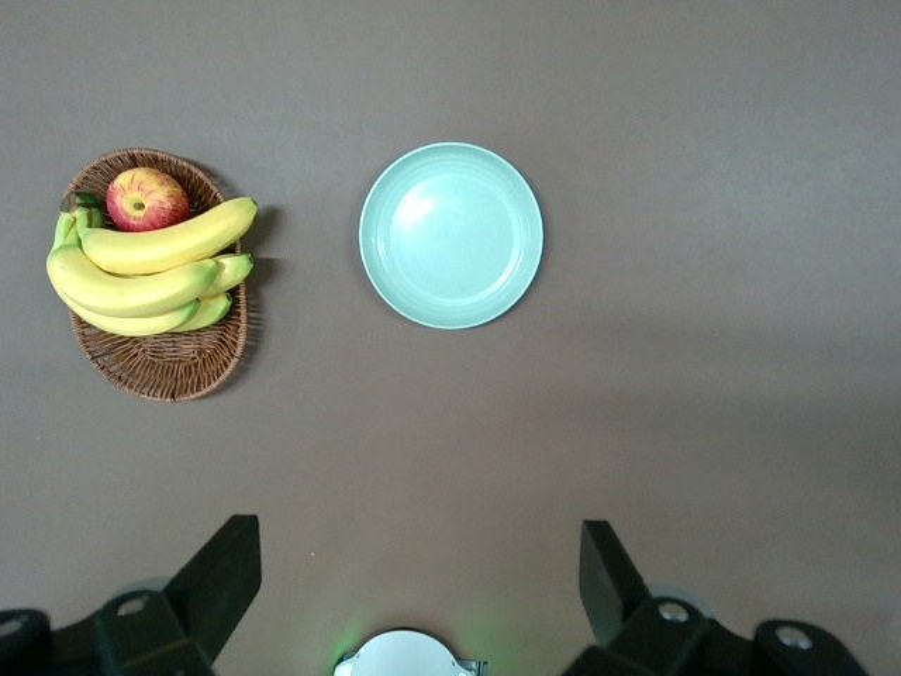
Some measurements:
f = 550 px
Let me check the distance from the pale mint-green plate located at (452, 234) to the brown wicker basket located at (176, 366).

Approximately 36.0 cm

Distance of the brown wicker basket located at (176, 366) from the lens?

Approximately 64.2 cm

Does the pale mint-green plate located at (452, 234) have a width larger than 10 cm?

Yep

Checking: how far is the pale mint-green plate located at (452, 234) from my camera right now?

Approximately 60.7 cm

